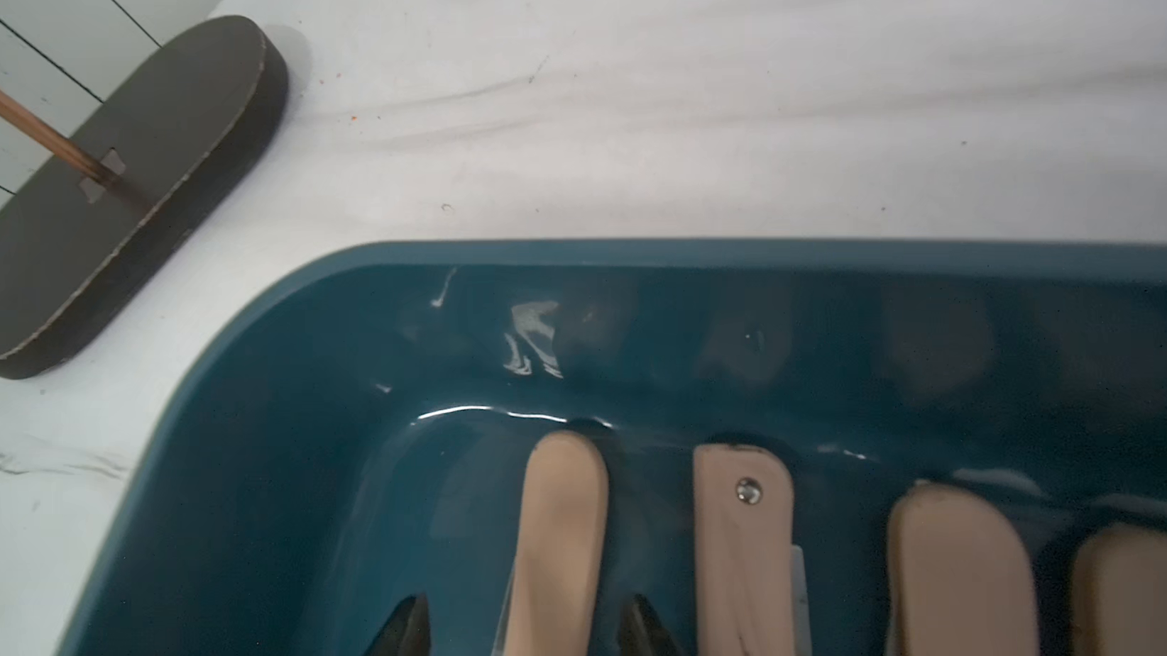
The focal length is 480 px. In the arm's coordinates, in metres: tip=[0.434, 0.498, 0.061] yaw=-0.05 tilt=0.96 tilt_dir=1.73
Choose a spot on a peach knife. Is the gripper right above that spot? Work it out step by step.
Peach knife: pixel (559, 513)
Where the gripper would land: (550, 619)
Offset right in the image ≈ 0.003 m
Offset up in the image ≈ 0.022 m
Image right, in the arm's axes = (cos(yaw), sin(yaw)) = (cos(-0.05), sin(-0.05)) = (0.999, -0.050)
Image up, in the arm's axes = (-sin(yaw), cos(yaw)) = (0.050, 0.999)
Move = offset right × image right + offset up × image up = 0.003 × (0.999, -0.050) + 0.022 × (0.050, 0.999) = (0.004, 0.022) m
New position = tip + move = (0.434, 0.498) + (0.004, 0.022) = (0.438, 0.520) m
Length of the move = √(0.004² + 0.022²) = 0.022 m
Lined up (within 0.02 m)? 0.022 ≥ 0.02, so no
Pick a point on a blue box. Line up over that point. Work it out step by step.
Blue box: pixel (300, 337)
Where the gripper would land: (550, 619)
Offset right in the image ≈ -0.051 m
Offset up in the image ≈ 0.056 m
Image right, in the arm's axes = (cos(yaw), sin(yaw)) = (cos(-0.05), sin(-0.05)) = (0.999, -0.050)
Image up, in the arm's axes = (-sin(yaw), cos(yaw)) = (0.050, 0.999)
Move = offset right × image right + offset up × image up = -0.051 × (0.999, -0.050) + 0.056 × (0.050, 0.999) = (-0.048, 0.058) m
New position = tip + move = (0.434, 0.498) + (-0.048, 0.058) = (0.386, 0.556) m
Length of the move = √((-0.048)² + 0.058²) = 0.075 m
Lined up before the move (within 0.02 m)? 0.075 ≥ 0.02, so no
